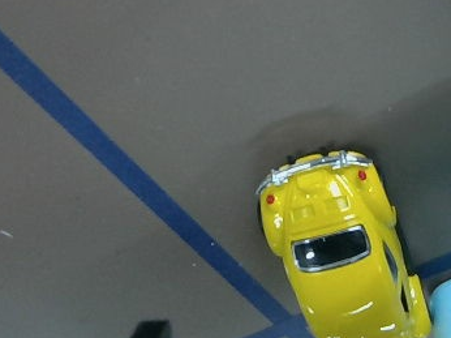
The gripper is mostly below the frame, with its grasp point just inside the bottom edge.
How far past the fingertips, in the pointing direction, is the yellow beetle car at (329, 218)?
Approximately 0.04 m.
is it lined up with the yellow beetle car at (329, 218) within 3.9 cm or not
Yes.
